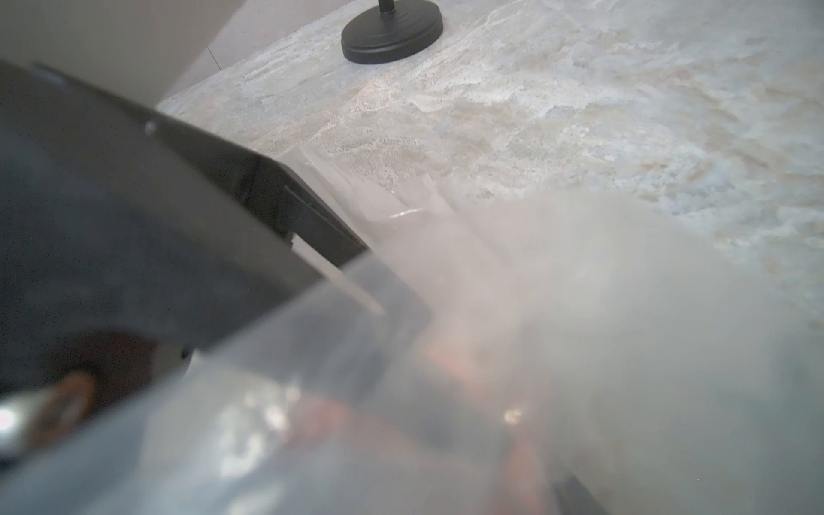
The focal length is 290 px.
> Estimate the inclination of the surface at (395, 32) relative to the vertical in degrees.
85°
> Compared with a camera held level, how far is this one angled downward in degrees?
52°
